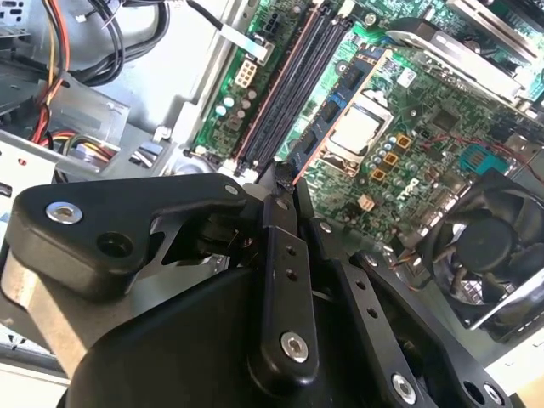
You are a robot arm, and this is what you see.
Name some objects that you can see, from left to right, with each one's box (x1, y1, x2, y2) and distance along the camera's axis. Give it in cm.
- black cable bundle: [12, 0, 170, 87], 26.0 cm
- green computer motherboard: [193, 0, 544, 246], 32.4 cm
- black cooling fan: [419, 171, 544, 339], 23.8 cm

